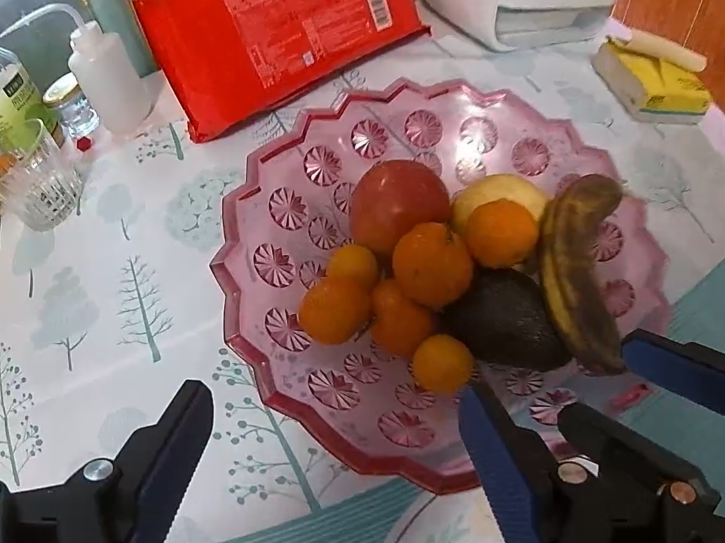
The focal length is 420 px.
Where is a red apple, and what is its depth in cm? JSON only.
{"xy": [398, 196], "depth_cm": 23.9}
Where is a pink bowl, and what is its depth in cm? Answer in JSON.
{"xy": [357, 397], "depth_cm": 21.3}
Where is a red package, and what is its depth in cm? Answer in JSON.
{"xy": [255, 25], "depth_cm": 30.6}
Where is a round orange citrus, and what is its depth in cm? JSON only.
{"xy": [500, 229], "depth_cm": 20.7}
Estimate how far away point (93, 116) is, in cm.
40.2
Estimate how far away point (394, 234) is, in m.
0.24
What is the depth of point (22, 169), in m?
0.28
